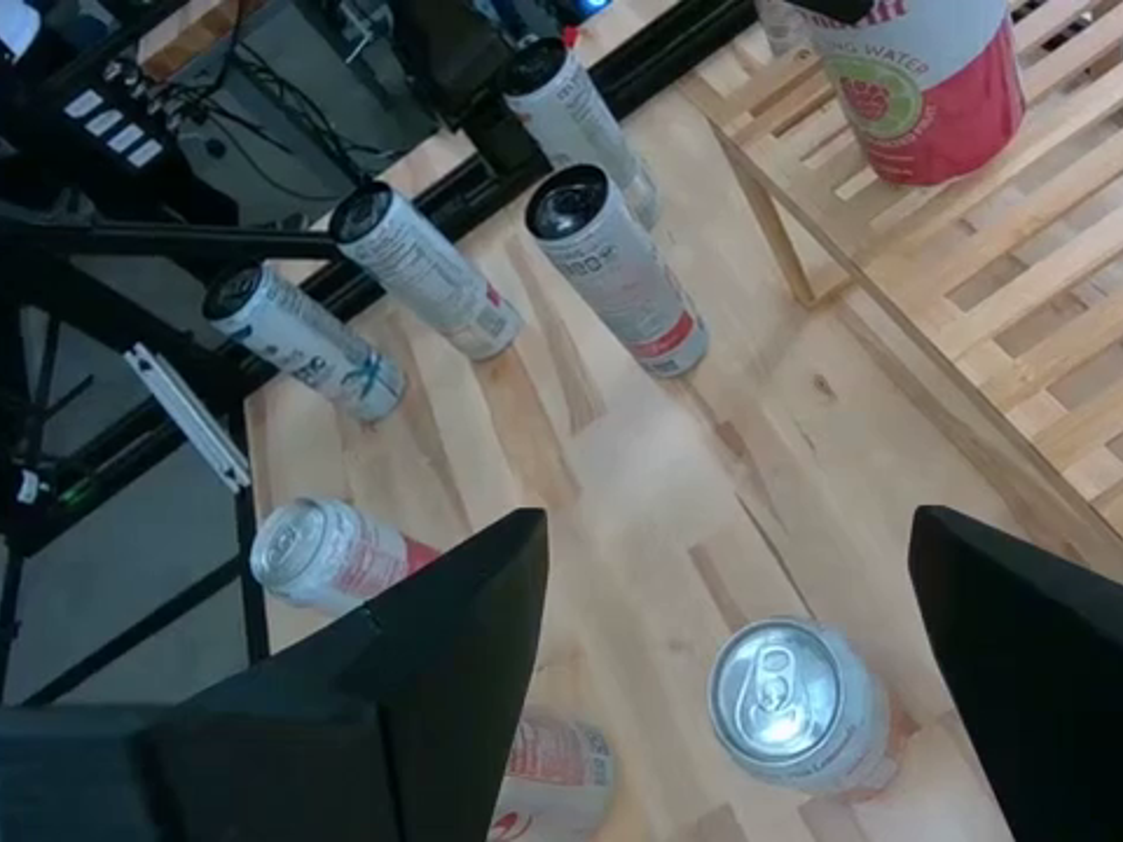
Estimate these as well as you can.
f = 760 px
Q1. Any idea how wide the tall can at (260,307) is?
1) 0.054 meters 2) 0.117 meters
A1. 1)

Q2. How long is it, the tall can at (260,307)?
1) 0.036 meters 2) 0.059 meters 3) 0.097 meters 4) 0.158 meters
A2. 4)

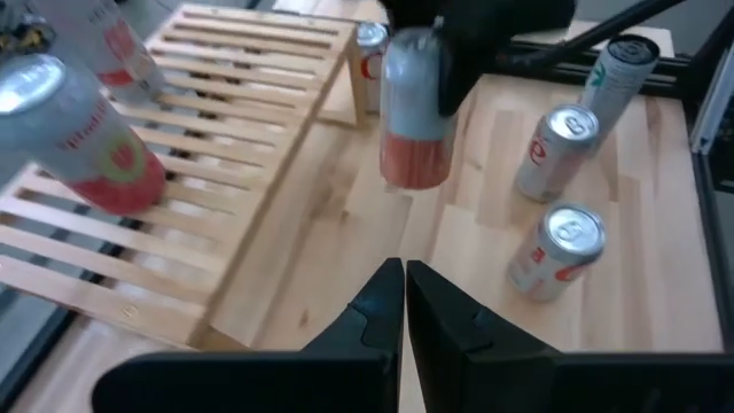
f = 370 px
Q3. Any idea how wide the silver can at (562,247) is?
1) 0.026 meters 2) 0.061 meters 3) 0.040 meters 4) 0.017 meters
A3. 2)

